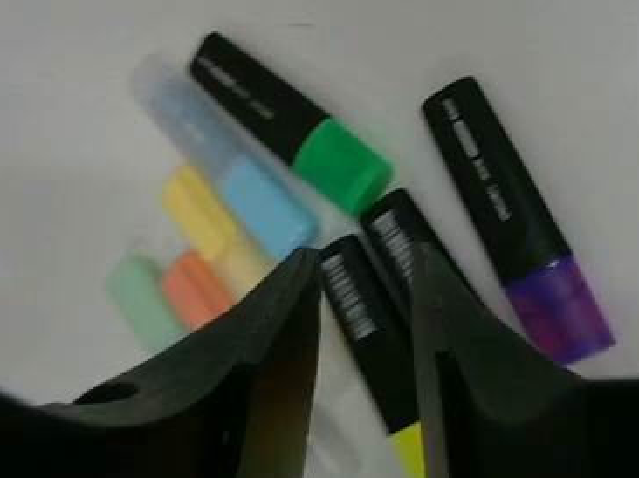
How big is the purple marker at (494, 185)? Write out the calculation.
Real span ≈ 10.2 cm
Opposite edges: (446, 88), (581, 358)
Apparent span = √((581 − 446)² + (358 − 88)²) = 302 px
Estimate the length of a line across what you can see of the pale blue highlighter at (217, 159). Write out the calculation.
Real span ≈ 2.1 cm
Opposite edges: (202, 173), (239, 140)
Apparent span = √((239 − 202)² + (173 − 140)²) = 50 px
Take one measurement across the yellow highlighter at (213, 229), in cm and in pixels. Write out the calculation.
Real span ≈ 2.0 cm
Opposite edges: (192, 246), (231, 216)
Apparent span = √((231 − 192)² + (246 − 216)²) = 49 px
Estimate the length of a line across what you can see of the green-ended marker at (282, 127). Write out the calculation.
Real span ≈ 2.4 cm
Opposite edges: (268, 146), (306, 98)
Apparent span = √((306 − 268)² + (146 − 98)²) = 61 px
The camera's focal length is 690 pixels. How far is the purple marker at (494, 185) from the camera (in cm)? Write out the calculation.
Distance = focal length × real span ÷ apparent span = 690 × 10.2 ÷ 302 = 23.3 cm
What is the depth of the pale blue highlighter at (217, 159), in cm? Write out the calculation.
Distance = focal length × real span ÷ apparent span = 690 × 2.1 ÷ 50 = 29.0 cm
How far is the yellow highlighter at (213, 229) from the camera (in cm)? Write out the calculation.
Distance = focal length × real span ÷ apparent span = 690 × 2.0 ÷ 49 = 28.2 cm
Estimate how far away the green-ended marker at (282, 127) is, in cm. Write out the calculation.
Distance = focal length × real span ÷ apparent span = 690 × 2.4 ÷ 61 = 27.1 cm
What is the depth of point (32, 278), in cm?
34.6
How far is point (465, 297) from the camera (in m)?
0.11
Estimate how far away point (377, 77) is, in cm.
27.1
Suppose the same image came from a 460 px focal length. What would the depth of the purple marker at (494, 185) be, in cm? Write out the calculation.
Distance = focal length × real span ÷ apparent span = 460 × 10.2 ÷ 302 = 15.5 cm
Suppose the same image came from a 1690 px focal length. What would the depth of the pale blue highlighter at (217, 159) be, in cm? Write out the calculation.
Distance = focal length × real span ÷ apparent span = 1690 × 2.1 ÷ 50 = 71.0 cm
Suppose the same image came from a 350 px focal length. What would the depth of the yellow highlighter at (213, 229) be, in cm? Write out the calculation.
Distance = focal length × real span ÷ apparent span = 350 × 2.0 ÷ 49 = 14.3 cm
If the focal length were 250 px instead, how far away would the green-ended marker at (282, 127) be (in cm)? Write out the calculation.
Distance = focal length × real span ÷ apparent span = 250 × 2.4 ÷ 61 = 9.8 cm
